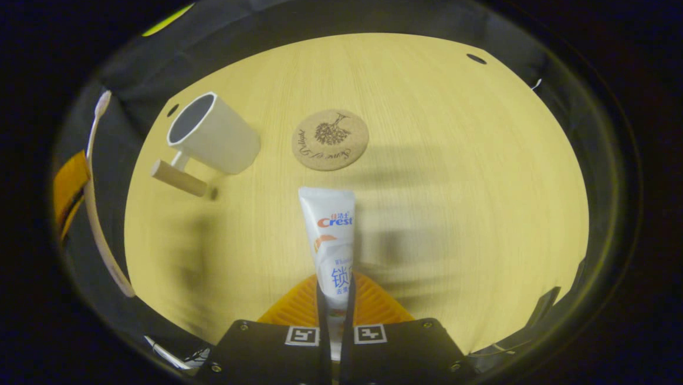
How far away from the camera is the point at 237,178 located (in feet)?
0.693

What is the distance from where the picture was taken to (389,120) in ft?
0.703

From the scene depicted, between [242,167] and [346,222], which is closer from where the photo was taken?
[346,222]

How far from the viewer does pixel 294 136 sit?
219mm

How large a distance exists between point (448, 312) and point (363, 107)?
0.280 m

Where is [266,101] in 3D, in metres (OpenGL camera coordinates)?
(-0.114, 0.167, -0.259)

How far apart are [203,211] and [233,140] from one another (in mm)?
118

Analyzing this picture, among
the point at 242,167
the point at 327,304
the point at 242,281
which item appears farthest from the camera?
the point at 242,167

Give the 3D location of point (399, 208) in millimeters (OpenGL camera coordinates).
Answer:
(55, -17, -178)

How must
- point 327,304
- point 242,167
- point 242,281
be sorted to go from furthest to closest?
point 242,167 → point 242,281 → point 327,304

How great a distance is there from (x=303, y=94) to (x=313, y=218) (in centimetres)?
23.3

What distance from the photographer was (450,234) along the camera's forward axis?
16.5 cm

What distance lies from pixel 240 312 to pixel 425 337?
0.665ft

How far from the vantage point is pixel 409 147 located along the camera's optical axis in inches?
7.86

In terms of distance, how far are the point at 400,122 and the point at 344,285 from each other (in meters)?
0.204

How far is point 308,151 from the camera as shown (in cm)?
20.6

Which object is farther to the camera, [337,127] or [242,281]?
[337,127]

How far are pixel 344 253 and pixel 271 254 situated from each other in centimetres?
10.0

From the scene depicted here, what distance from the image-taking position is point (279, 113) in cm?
24.1

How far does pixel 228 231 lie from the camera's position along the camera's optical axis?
19.1 cm

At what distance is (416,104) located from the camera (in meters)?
0.220

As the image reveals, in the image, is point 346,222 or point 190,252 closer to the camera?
point 346,222

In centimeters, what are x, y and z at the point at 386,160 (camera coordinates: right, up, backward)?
(4.7, 3.9, -19.7)
